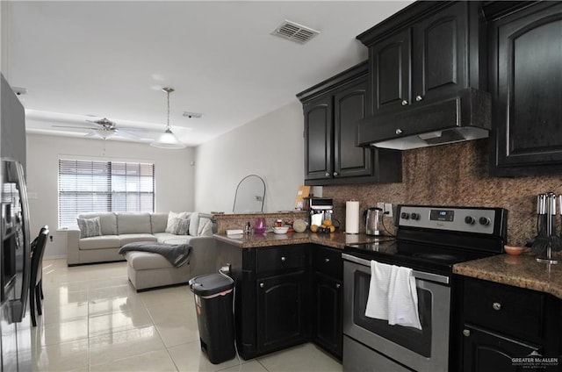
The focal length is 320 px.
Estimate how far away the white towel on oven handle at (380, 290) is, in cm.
193.9
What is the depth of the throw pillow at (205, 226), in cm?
518.2
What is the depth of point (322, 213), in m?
3.23
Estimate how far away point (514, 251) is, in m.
1.85
